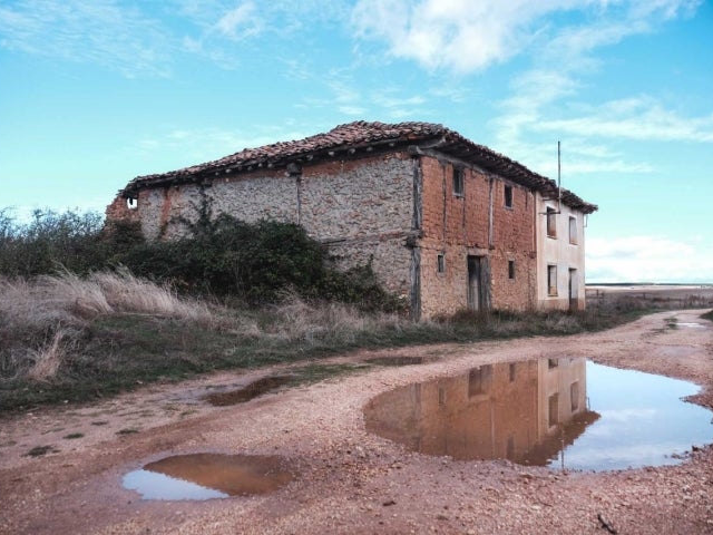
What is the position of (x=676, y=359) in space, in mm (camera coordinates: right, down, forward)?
(5728, 1642, 9519)

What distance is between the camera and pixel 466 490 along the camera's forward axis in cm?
353

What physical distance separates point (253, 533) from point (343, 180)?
519 inches

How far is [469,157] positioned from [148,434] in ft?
43.3

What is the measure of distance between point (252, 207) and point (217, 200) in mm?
1506

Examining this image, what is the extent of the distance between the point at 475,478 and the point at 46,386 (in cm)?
527

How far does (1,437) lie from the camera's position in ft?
15.8

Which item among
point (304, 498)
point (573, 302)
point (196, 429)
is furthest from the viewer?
point (573, 302)

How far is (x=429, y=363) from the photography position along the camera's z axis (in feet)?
29.3

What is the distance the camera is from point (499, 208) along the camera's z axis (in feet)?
59.1

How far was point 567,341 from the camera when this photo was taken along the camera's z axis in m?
12.5

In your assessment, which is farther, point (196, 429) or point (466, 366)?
point (466, 366)

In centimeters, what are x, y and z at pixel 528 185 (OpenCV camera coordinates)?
(645, -307, 1995)

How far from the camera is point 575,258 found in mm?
24821

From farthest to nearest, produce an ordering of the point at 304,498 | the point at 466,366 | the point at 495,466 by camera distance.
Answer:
the point at 466,366 → the point at 495,466 → the point at 304,498

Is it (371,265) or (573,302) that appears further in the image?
(573,302)

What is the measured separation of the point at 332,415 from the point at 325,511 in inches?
89.6

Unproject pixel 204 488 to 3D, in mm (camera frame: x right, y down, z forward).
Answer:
(-1032, 1501, 3622)

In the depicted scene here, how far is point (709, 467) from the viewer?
3.92 m

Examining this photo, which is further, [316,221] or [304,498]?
[316,221]

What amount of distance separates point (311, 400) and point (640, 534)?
3.84 m

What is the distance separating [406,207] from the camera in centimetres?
1443

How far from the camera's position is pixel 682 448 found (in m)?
4.49
